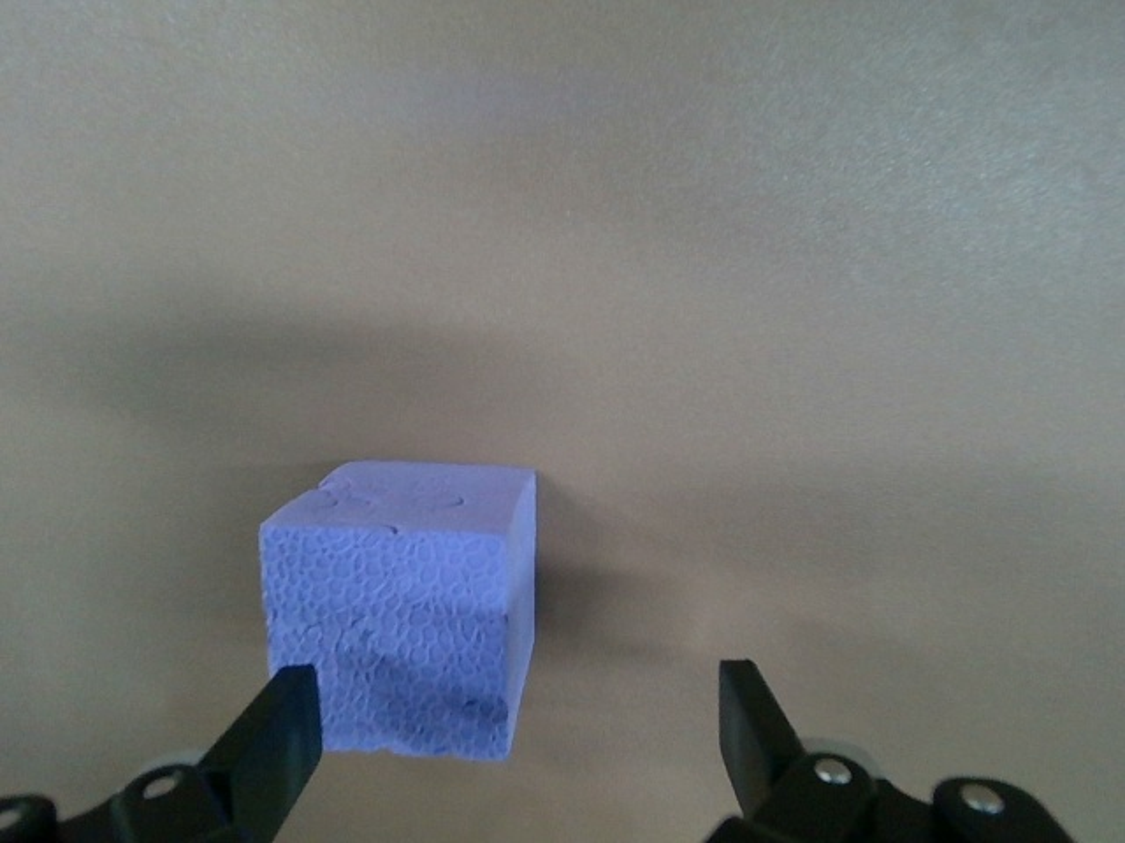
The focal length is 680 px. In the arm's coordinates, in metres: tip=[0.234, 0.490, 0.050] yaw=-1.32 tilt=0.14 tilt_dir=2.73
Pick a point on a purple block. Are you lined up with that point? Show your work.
Purple block: pixel (401, 633)
Going straight down, the gripper lands at: (522, 671)
Offset right in the image ~ -0.025 m
Offset up in the image ~ 0.016 m
Image right, in the arm's axes = (cos(yaw), sin(yaw)) = (cos(-1.32), sin(-1.32)) = (0.248, -0.969)
Image up, in the arm's axes = (-sin(yaw), cos(yaw)) = (0.969, 0.248)
Move = offset right * image right + offset up * image up = -0.025 * (0.248, -0.969) + 0.016 * (0.969, 0.248) = (0.009, 0.028) m
New position = tip + move = (0.234, 0.490) + (0.009, 0.028) = (0.243, 0.518) m
Length of the move = sqrt(0.009**2 + 0.028**2) = 0.029 m
Lined up (within 0.02 m)? 0.029 >= 0.02, so no
